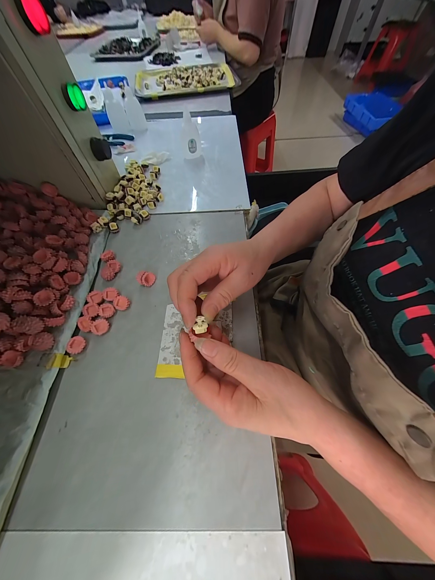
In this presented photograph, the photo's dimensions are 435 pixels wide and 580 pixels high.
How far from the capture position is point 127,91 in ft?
1.514

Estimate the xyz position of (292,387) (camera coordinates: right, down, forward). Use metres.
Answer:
(0.060, 0.077, 0.156)

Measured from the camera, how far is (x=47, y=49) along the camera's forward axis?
9.08 inches

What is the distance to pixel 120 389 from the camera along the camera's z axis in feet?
0.719

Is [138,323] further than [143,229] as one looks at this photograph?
No

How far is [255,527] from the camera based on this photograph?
16.8 centimetres

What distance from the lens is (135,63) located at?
81.5cm

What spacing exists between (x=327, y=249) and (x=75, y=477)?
0.354 metres

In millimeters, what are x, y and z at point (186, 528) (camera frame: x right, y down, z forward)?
(-27, 207, 169)

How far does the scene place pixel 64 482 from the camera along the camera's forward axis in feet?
0.612

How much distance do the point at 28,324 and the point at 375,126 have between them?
298.6 cm

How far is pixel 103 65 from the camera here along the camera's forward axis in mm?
877

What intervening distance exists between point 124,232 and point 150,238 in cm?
5.1

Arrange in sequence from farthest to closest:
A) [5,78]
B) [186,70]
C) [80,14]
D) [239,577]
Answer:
1. [80,14]
2. [186,70]
3. [5,78]
4. [239,577]

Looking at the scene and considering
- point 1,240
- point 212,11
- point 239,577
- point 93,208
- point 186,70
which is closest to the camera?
point 239,577

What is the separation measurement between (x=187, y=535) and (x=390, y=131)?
436 millimetres

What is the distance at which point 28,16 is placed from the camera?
20.4cm

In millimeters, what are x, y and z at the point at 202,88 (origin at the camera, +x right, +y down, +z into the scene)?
(-47, -653, 632)

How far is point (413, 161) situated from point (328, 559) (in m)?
0.628

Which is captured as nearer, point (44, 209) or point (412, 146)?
point (412, 146)

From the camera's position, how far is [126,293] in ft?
0.930

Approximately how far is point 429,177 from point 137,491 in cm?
36.9

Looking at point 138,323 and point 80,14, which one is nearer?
point 138,323
